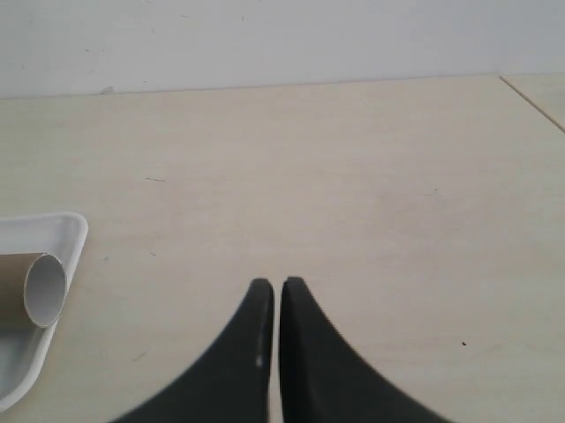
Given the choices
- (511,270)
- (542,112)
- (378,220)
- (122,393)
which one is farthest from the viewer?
(542,112)

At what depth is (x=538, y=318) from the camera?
0.309 m

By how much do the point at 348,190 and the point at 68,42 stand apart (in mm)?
467

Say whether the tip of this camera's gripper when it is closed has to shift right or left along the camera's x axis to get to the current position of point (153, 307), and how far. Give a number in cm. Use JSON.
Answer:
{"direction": "left", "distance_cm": 9.6}

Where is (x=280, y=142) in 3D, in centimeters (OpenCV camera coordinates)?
(-0.1, -6.4, 53.3)

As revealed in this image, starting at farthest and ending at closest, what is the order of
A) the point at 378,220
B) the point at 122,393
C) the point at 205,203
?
the point at 205,203, the point at 378,220, the point at 122,393

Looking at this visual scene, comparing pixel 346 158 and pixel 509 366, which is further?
pixel 346 158

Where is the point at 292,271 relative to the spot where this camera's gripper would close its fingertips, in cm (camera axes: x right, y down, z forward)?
(1.0, 3.1, 23.3)

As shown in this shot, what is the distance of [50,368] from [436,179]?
37.8 cm

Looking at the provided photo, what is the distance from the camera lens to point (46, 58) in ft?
2.103

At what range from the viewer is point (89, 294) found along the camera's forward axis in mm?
342

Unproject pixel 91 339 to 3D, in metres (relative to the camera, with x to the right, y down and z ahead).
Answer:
(-0.133, 0.102, 0.307)

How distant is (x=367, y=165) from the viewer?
0.482m

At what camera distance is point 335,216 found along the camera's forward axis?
411 millimetres

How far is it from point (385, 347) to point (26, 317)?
9.54 inches

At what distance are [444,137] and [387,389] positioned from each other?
0.501 metres

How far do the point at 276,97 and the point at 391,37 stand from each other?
18.6 cm

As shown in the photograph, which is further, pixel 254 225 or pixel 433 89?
pixel 433 89

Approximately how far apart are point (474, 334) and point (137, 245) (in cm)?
27.9

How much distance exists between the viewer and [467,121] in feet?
1.831

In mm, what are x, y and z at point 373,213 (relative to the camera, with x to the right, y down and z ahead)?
(88, 18, 411)

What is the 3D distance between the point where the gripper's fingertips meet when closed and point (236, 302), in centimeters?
21.8

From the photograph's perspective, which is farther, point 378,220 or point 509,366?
point 378,220

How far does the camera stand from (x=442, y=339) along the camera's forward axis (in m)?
0.297

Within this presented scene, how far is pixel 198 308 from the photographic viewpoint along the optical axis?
1.069ft

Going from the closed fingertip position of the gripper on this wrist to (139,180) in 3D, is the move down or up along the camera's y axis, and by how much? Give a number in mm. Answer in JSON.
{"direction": "up", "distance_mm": 47}

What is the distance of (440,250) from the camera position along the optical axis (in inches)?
14.46
